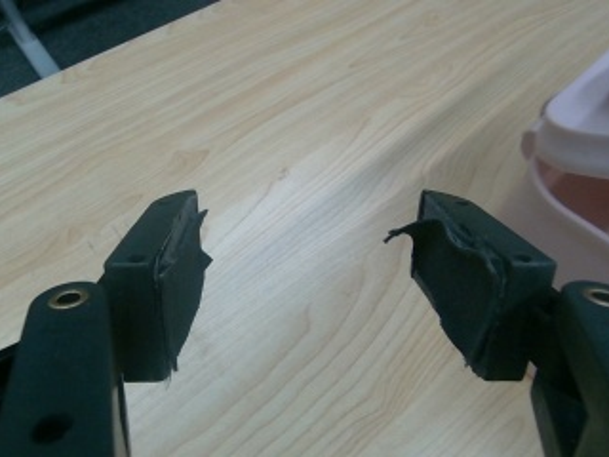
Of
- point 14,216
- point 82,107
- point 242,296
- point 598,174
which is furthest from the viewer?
point 82,107

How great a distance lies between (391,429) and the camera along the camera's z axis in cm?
24.1

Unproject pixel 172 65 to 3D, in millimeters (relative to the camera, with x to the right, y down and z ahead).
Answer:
(-132, -162, 403)

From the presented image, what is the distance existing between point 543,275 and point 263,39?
421 mm

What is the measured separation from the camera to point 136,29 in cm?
152.4

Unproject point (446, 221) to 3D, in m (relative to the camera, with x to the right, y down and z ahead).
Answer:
(0.032, -0.002, 0.097)

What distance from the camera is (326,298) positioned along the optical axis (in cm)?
28.2

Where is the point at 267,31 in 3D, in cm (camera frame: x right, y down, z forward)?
(-4.0, -21.1, 44.0)

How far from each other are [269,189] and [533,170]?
19.3 cm

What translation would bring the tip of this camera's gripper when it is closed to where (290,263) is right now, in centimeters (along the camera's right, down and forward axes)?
(-1.3, 1.7, 18.1)

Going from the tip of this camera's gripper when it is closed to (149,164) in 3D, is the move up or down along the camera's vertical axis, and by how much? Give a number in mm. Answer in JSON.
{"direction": "up", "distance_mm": 60}

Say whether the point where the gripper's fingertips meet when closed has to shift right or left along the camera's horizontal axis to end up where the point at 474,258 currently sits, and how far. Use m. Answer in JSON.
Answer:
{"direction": "right", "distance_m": 0.032}

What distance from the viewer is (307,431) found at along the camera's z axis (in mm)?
238

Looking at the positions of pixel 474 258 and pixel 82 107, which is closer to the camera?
pixel 474 258

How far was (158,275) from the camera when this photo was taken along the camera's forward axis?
0.08m

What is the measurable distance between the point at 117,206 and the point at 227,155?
0.10 m

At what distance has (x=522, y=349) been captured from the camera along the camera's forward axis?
0.08 meters

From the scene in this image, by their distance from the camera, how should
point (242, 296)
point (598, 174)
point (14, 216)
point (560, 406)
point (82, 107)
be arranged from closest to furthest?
point (560, 406)
point (598, 174)
point (242, 296)
point (14, 216)
point (82, 107)

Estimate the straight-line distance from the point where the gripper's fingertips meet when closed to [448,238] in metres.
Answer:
0.04

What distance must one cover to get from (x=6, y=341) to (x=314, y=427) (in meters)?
0.20

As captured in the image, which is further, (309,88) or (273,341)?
(309,88)

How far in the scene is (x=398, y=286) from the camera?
29.0 centimetres

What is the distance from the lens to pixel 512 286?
7.8 cm

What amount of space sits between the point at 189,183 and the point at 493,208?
0.790 ft

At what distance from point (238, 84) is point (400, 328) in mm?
266

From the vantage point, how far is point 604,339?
64mm

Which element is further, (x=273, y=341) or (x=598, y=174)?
(x=273, y=341)
